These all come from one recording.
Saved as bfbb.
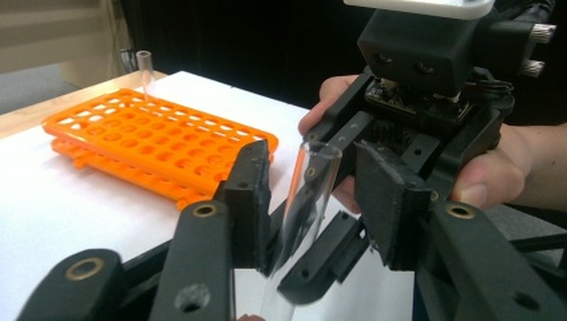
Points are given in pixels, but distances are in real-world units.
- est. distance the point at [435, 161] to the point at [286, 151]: 301 mm
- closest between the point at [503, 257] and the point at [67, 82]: the point at [503, 257]
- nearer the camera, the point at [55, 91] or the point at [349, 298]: the point at [349, 298]
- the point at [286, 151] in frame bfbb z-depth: 420 mm
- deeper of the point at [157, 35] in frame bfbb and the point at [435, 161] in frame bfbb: the point at [157, 35] in frame bfbb
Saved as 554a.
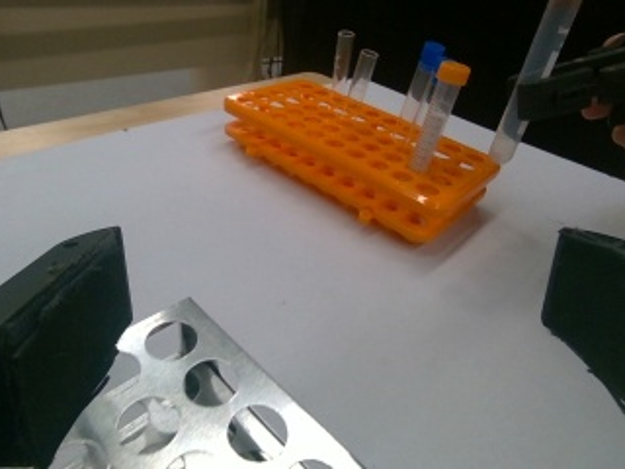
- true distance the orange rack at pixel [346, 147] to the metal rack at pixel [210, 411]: 270 mm
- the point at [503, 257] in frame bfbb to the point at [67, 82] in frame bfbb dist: 2473 mm
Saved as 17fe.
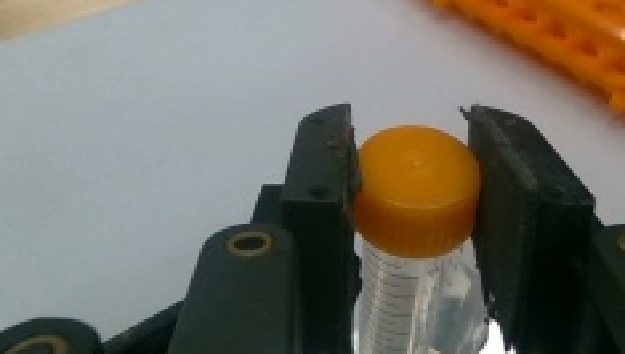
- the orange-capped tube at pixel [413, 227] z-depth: 95 mm
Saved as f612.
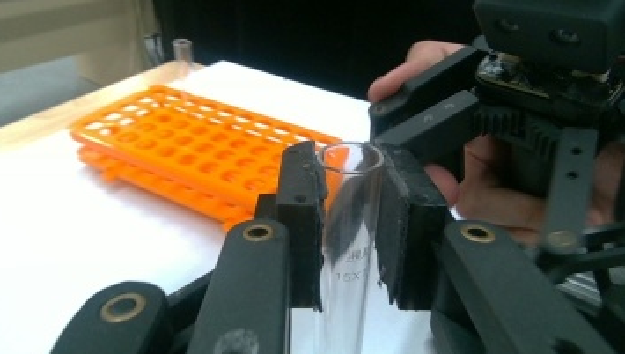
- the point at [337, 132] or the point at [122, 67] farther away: the point at [122, 67]
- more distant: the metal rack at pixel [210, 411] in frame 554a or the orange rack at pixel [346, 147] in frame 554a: the orange rack
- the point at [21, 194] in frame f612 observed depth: 342 mm
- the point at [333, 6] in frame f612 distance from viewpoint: 1127 mm
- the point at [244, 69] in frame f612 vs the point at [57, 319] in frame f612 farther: the point at [244, 69] in frame f612
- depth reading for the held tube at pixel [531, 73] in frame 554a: 268 mm
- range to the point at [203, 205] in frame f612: 323 mm
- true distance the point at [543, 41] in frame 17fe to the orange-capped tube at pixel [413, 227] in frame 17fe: 286 mm
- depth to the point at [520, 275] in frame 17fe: 80 mm
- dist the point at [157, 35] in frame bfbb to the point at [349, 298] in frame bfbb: 1469 mm
